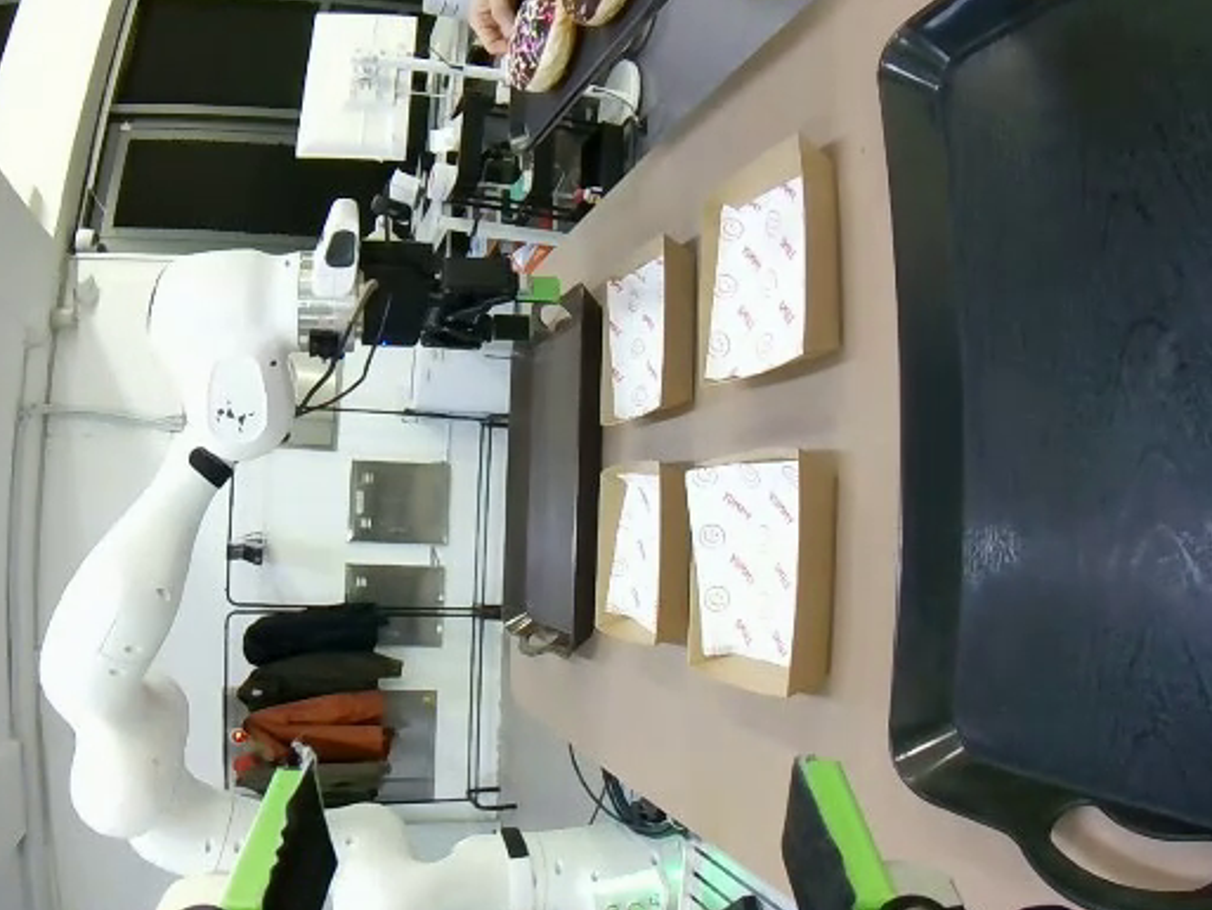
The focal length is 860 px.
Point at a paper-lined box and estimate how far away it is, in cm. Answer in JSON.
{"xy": [761, 511], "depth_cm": 51.6}
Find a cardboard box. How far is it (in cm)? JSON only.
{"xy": [804, 677], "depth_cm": 48.0}
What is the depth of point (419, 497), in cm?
427.1
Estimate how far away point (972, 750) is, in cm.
35.6
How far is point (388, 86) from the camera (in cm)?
296.5
